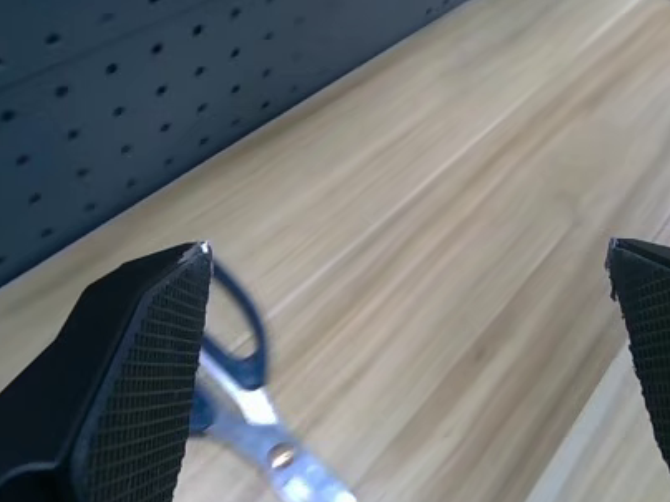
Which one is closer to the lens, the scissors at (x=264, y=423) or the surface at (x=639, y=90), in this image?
That's the scissors at (x=264, y=423).
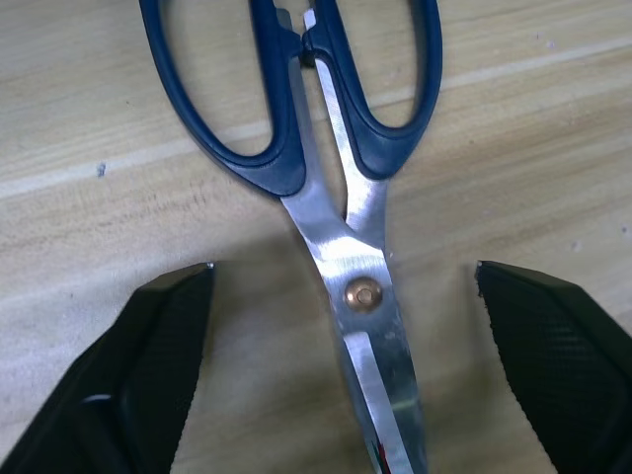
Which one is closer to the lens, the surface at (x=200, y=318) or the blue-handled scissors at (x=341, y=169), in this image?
That's the surface at (x=200, y=318).
